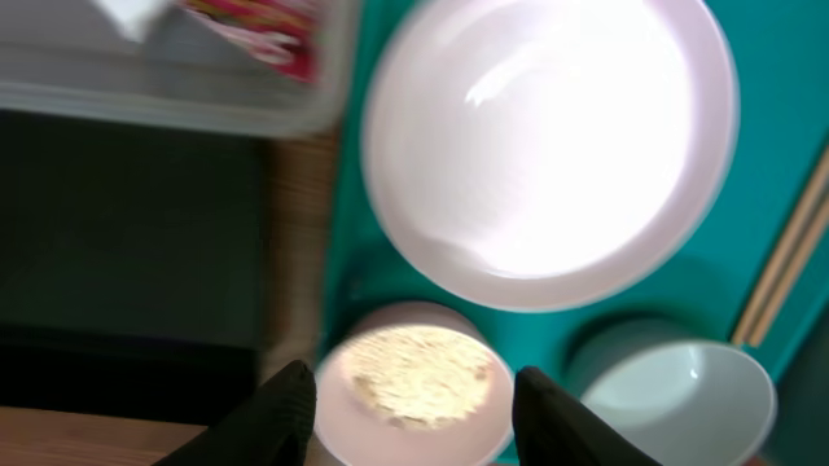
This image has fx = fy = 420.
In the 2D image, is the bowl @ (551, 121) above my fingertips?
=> yes
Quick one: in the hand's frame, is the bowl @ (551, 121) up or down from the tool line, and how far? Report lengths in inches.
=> 1.1 up
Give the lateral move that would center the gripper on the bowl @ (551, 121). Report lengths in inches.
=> 2.9 right
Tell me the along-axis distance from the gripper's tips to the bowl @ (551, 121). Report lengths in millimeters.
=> 158
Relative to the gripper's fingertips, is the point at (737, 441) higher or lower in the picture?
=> lower
